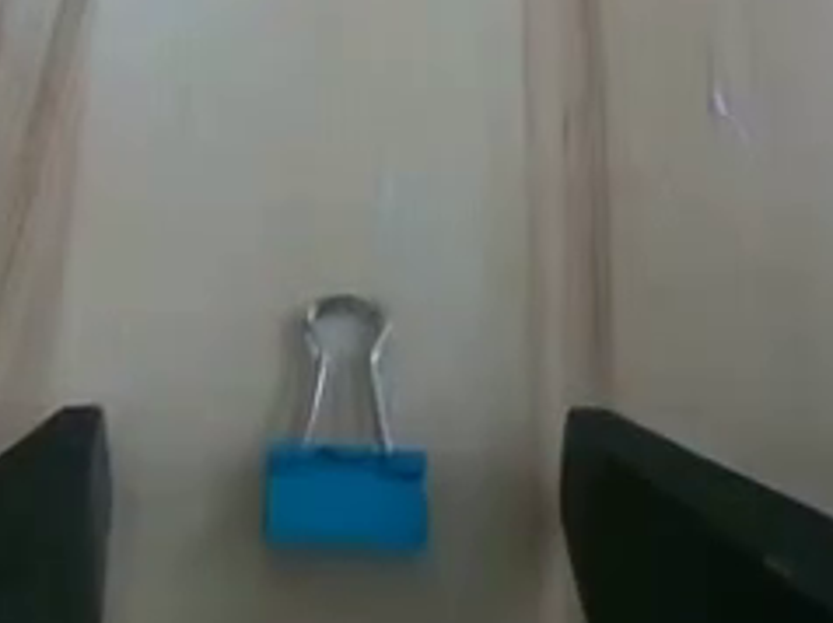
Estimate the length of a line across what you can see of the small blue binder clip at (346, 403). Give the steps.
Actual size ≈ 2.6 cm
Opposite edges: (346, 295), (346, 551)
Size in the image = 551 - 295 = 256 px
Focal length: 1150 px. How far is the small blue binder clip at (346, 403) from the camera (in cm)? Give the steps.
Depth = focal length * actual size / size in the image = 1150 * 2.6 / 256 = 11.7 cm
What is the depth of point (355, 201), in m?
0.120
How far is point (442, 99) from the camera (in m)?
0.124
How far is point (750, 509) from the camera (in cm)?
8.5
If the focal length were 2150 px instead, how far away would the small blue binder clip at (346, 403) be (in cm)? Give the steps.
Depth = focal length * actual size / size in the image = 2150 * 2.6 / 256 = 21.8 cm
